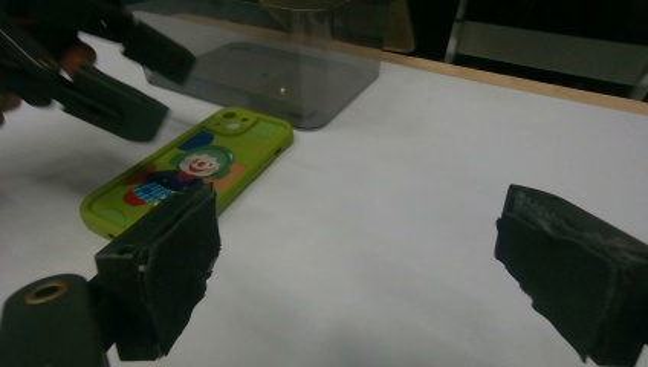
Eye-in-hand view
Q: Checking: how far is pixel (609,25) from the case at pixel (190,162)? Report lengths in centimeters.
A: 178.0 cm
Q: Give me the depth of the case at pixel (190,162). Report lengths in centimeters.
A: 23.8 cm
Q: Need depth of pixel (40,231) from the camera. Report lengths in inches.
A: 7.9 in
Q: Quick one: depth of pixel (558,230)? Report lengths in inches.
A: 2.7 in
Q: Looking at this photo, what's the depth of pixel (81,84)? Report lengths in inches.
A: 5.6 in
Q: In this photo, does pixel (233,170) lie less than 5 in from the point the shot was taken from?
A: no
